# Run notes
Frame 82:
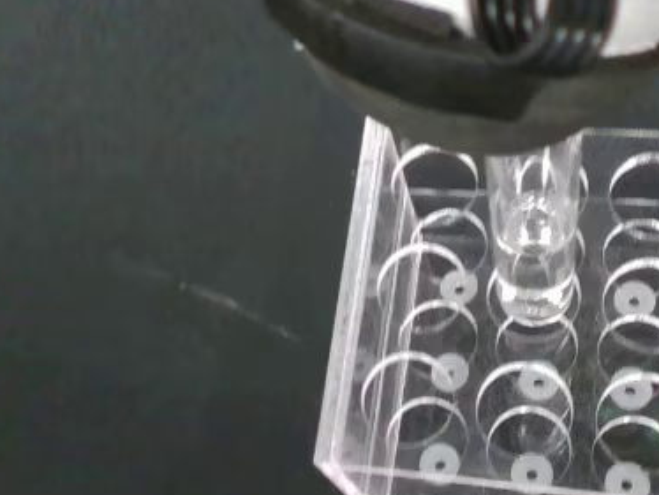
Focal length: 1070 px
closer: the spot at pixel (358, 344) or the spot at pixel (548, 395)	the spot at pixel (358, 344)
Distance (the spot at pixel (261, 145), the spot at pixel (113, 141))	0.048 meters
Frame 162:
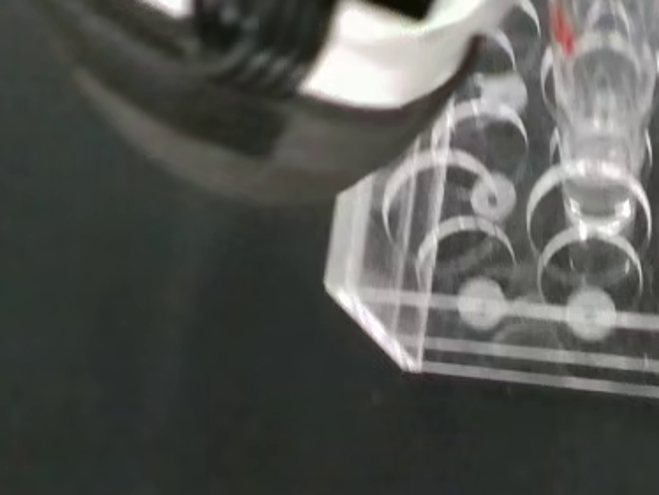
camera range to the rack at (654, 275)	0.231 meters
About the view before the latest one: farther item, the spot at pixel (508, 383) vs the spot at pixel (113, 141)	the spot at pixel (113, 141)
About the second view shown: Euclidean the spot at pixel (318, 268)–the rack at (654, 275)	0.076 meters
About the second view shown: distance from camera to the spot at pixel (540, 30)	0.252 meters
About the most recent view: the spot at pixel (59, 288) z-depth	0.267 meters
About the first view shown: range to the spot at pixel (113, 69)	0.351 meters
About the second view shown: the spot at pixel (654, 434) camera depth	0.225 meters
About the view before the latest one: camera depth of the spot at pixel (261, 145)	0.330 meters
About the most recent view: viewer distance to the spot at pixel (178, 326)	0.257 meters
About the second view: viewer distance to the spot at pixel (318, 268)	0.252 meters
